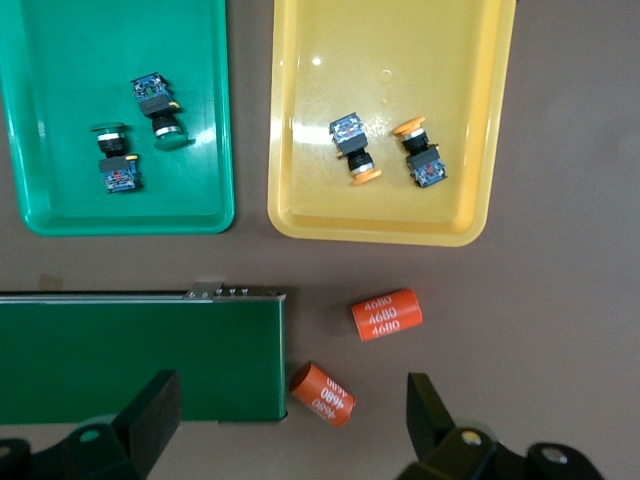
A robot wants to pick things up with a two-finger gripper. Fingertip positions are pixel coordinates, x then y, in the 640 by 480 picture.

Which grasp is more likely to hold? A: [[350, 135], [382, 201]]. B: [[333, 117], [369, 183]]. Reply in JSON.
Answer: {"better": "B", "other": "finger_hits_object"}

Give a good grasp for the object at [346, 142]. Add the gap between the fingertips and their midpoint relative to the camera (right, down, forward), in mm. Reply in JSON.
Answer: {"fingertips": [[329, 161], [374, 142]], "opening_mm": 59, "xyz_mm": [35, -109, 469]}

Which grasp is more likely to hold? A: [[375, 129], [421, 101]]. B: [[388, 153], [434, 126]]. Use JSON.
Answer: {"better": "B", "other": "slips"}

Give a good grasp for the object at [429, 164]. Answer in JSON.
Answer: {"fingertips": [[396, 163], [441, 142]]}

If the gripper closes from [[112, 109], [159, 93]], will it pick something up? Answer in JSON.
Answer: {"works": false, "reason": "finger_hits_object"}

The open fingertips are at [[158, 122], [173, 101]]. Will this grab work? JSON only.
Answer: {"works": false, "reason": "too_narrow"}

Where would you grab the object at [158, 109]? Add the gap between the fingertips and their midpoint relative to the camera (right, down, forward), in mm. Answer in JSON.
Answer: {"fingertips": [[141, 120], [190, 105]], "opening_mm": 60, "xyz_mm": [-185, -152, 455]}

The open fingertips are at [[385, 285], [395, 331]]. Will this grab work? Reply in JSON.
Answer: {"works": true}

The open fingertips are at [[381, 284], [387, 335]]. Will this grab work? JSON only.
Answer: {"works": true}

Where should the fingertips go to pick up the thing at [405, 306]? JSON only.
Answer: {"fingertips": [[374, 280], [395, 337]]}

